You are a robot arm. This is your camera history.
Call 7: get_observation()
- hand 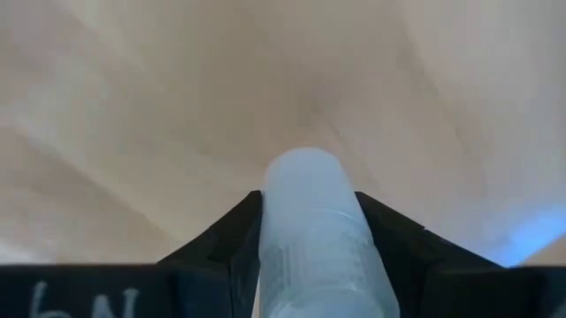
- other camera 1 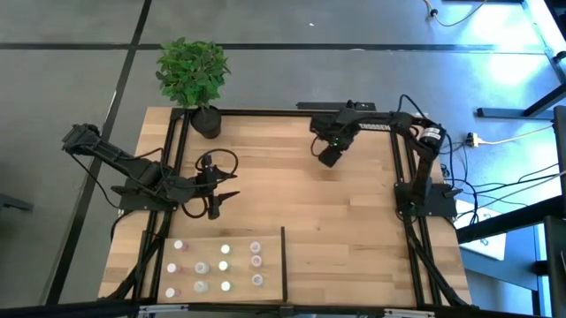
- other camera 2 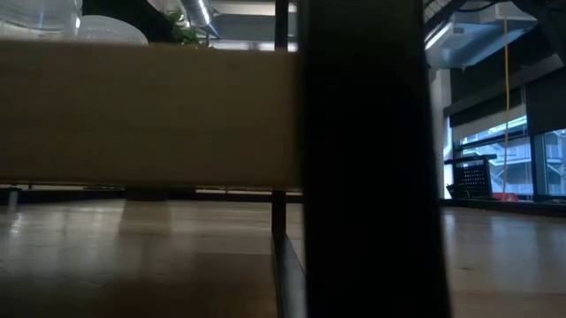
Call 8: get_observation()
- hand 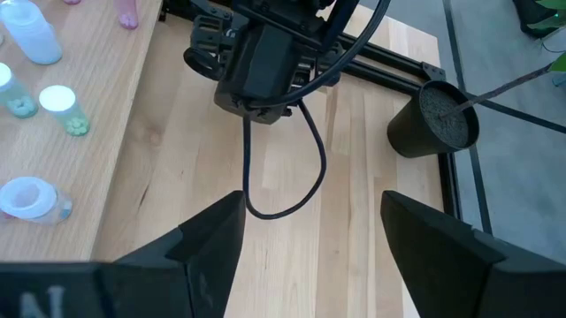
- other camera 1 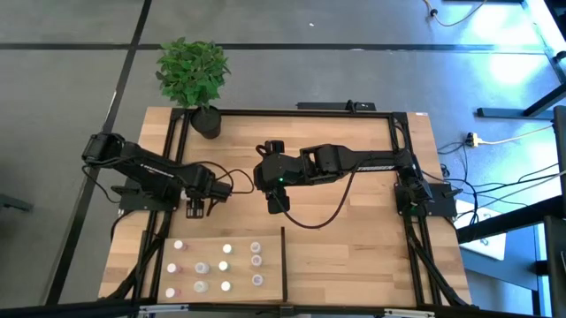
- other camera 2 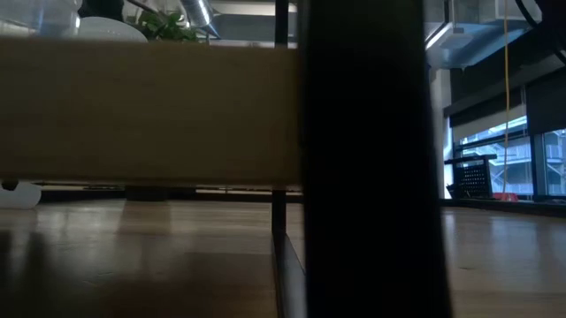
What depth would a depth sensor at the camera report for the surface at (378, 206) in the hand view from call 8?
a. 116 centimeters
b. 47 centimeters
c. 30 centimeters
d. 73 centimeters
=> b
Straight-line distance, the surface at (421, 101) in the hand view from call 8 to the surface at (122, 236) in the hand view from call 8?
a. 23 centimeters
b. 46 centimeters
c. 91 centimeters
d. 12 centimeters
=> b
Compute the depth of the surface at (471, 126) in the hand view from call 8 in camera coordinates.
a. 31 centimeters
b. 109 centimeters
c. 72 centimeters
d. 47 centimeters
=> d
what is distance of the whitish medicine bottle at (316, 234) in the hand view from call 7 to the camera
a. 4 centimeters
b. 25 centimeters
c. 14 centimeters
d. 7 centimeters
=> d
